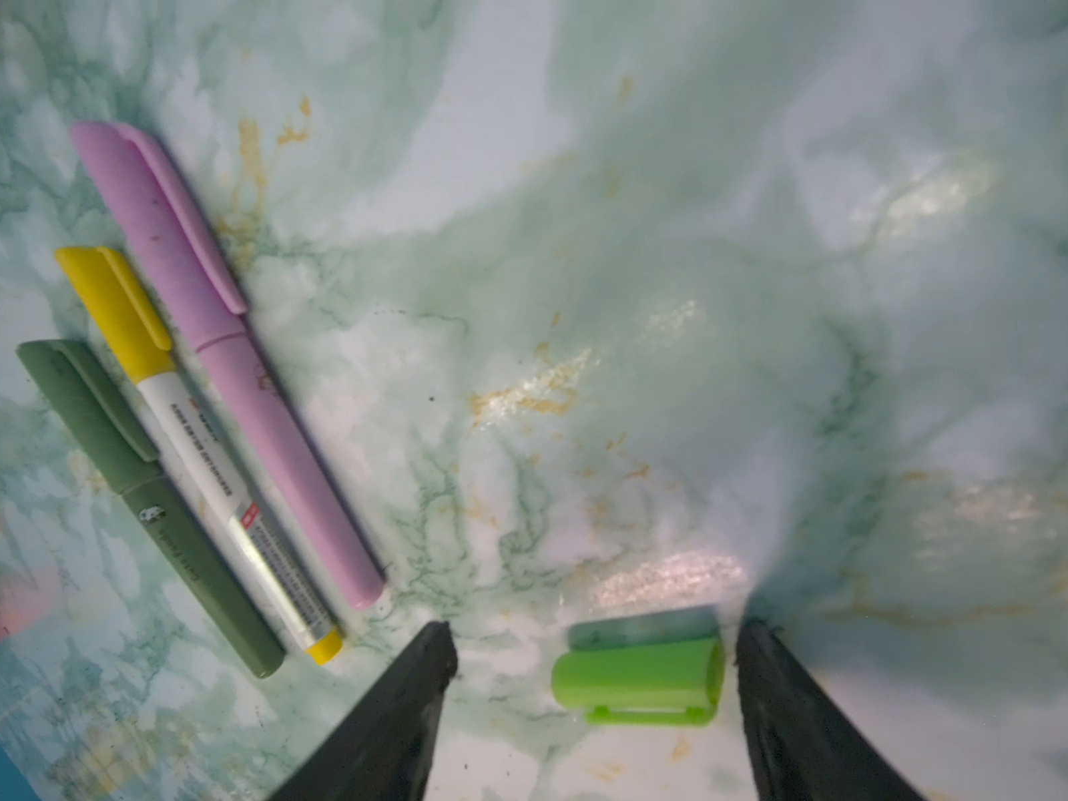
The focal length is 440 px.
### If you rotated this photo by 180 degrees, would the dark green pen at [66, 371] be the lower of the two, compared with the pink pen at [128, 165]?
No.

### If this image loads line by line from the bottom up, which of the dark green pen at [66, 371] or the lime green pen cap at [640, 685] appears on screen first?
The lime green pen cap.

### Would the lens need a shorter focus distance for the dark green pen at [66, 371] than for the lime green pen cap at [640, 685]?
No.

### With the camera held level facing north, which way from centre lies the dark green pen at [66, 371], east or west?
West.

